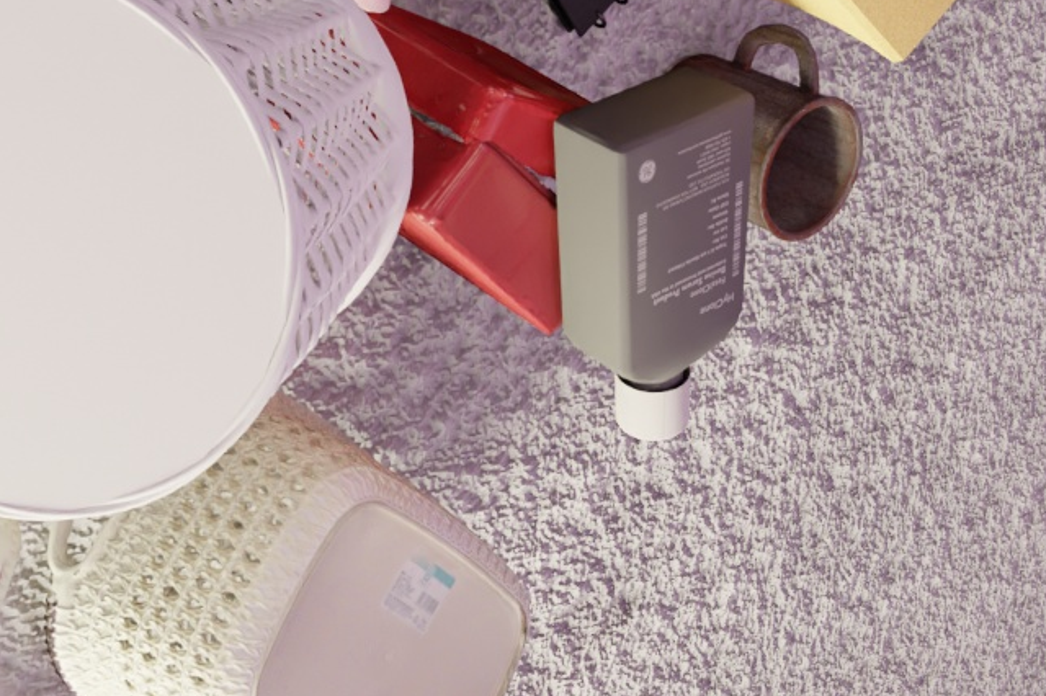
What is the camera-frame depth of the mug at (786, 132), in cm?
90.9
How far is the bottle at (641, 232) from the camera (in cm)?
69.8
